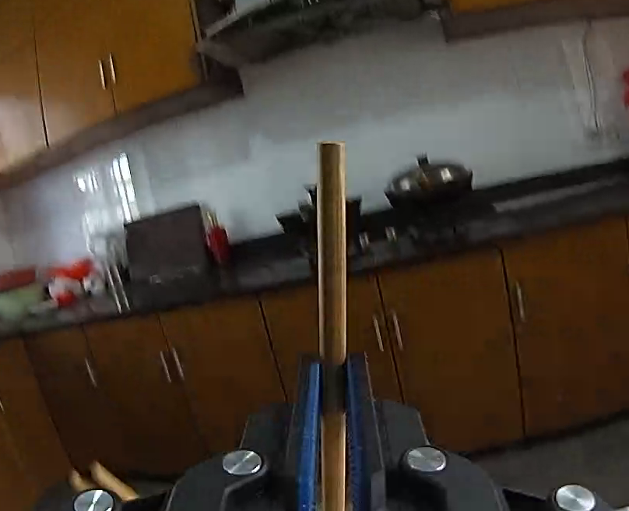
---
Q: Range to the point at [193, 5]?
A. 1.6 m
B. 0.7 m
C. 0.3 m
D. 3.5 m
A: A
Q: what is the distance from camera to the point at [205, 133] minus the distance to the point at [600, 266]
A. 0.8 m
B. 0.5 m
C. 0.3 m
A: A
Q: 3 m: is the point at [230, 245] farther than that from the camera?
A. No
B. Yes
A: A
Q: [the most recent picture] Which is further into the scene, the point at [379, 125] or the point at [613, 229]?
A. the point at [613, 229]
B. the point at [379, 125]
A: B
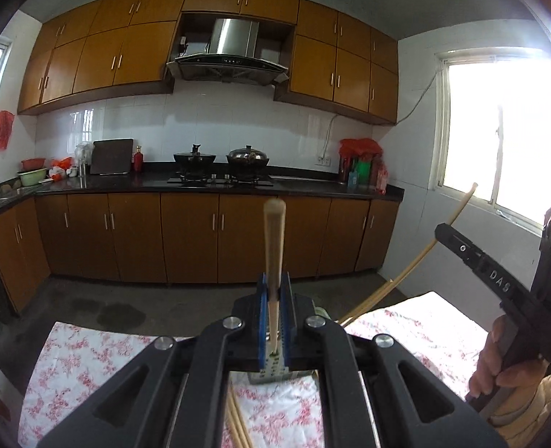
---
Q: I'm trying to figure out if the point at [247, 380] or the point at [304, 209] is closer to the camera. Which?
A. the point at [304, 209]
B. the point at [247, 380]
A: B
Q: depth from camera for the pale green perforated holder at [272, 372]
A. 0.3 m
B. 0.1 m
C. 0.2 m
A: A
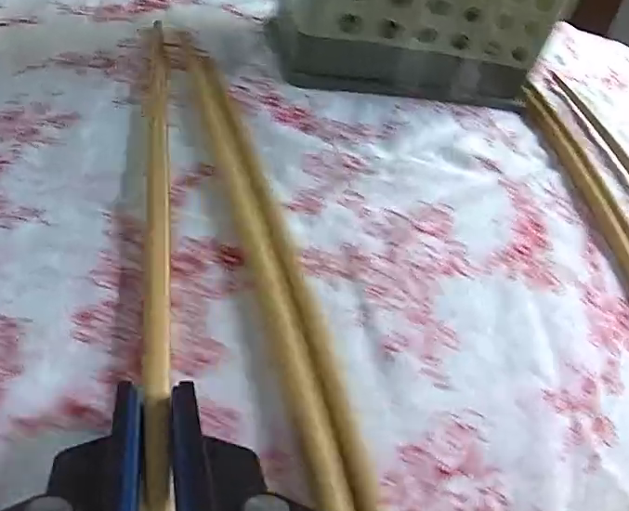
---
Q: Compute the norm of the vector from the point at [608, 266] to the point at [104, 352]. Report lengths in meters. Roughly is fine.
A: 0.2 m.
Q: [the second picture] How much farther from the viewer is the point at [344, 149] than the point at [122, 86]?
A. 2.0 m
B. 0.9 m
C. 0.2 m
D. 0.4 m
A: B
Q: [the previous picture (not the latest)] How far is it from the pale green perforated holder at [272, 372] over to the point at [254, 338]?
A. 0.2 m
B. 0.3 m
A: B
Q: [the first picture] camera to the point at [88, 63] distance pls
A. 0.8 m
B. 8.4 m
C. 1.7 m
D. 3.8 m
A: C
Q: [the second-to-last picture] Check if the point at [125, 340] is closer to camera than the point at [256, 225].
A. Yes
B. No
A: A
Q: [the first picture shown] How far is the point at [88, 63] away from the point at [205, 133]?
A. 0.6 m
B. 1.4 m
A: A
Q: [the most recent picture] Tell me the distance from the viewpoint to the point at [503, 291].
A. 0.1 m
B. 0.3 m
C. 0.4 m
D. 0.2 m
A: D
